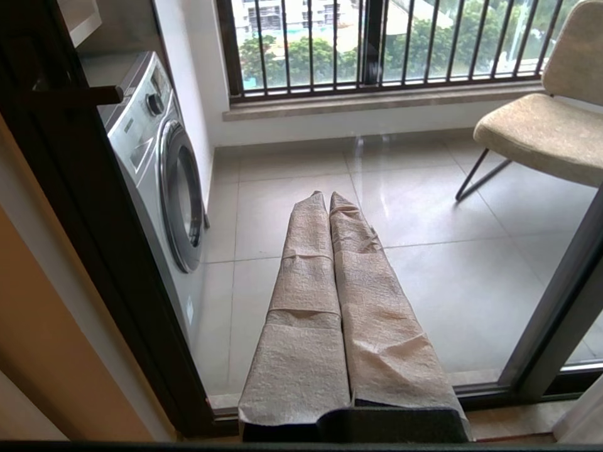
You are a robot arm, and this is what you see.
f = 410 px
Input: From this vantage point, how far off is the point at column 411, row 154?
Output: approximately 2.09 metres
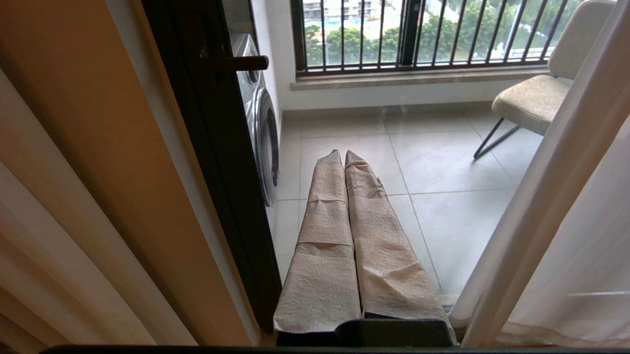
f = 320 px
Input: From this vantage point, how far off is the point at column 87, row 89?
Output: approximately 0.46 metres
